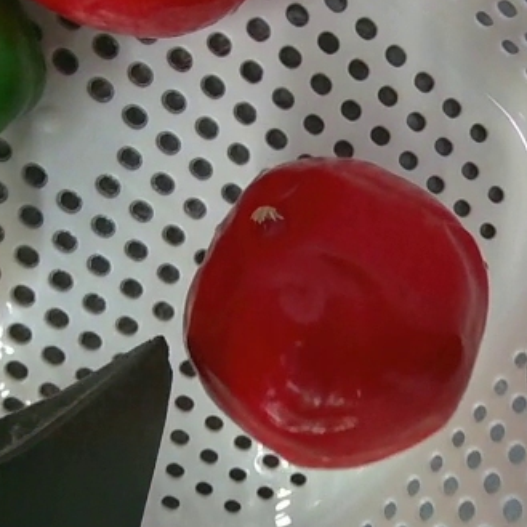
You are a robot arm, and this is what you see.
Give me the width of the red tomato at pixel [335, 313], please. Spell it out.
Sixty-seven millimetres.
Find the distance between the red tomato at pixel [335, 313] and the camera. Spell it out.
One hundred thirty-one millimetres.
